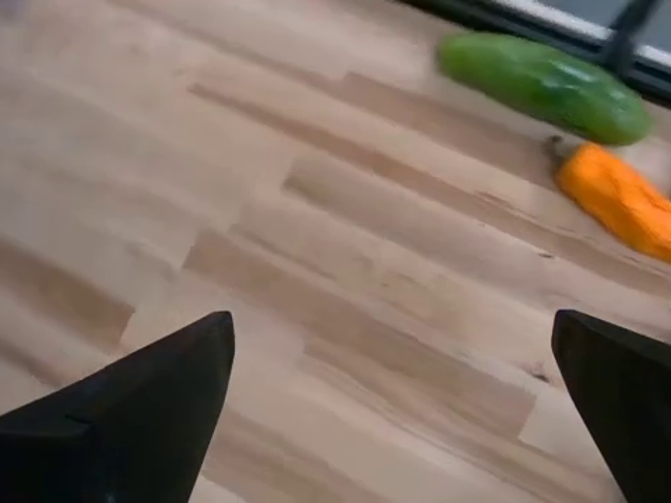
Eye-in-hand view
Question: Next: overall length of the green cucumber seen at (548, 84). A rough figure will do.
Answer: Looks like 163 millimetres.

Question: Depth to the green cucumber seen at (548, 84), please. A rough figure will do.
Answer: I'd estimate 319 millimetres.

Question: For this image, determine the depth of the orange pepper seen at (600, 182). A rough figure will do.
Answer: 314 millimetres.

